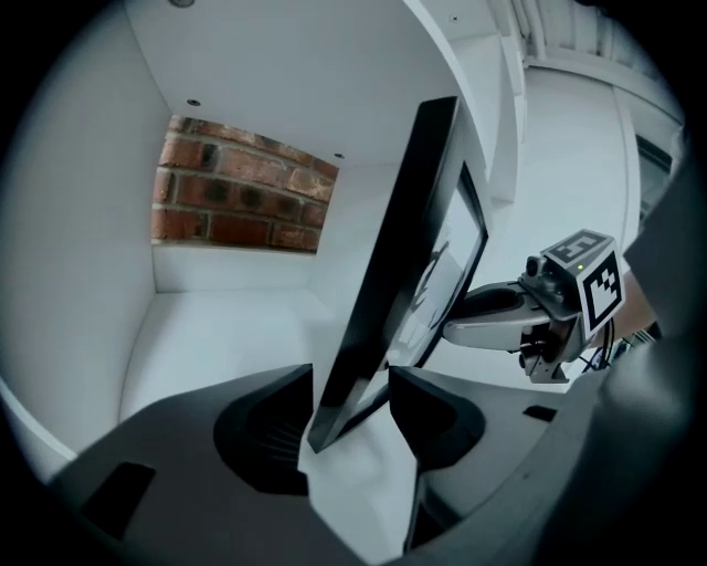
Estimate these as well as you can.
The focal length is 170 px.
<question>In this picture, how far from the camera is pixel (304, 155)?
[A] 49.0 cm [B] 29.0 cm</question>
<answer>B</answer>
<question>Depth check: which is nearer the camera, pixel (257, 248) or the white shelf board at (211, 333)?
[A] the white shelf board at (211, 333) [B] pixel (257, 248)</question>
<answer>A</answer>
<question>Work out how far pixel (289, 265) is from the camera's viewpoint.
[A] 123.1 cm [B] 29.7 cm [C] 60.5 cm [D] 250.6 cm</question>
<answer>B</answer>
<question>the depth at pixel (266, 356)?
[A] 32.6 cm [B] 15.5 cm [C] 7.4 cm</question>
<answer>B</answer>
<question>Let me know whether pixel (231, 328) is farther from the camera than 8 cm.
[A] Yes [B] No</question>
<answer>A</answer>
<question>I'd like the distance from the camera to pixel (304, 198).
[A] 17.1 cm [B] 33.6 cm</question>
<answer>B</answer>
